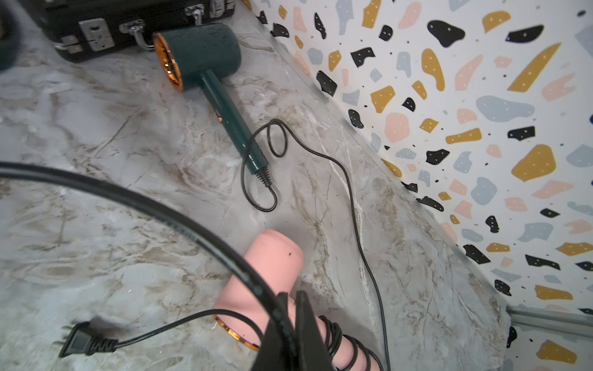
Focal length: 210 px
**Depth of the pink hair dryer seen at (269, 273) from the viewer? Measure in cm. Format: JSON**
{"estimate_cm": 24.3}

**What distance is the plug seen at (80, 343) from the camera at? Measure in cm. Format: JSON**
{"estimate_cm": 21.0}

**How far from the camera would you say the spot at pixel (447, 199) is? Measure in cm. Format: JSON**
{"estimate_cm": 44.7}

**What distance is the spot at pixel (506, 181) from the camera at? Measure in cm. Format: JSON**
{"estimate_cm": 35.9}

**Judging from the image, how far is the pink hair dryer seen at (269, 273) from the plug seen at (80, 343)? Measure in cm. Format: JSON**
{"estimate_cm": 19.8}

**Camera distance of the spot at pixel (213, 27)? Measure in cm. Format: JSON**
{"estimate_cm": 32.3}

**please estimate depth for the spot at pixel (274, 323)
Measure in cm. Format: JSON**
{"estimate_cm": 6.7}

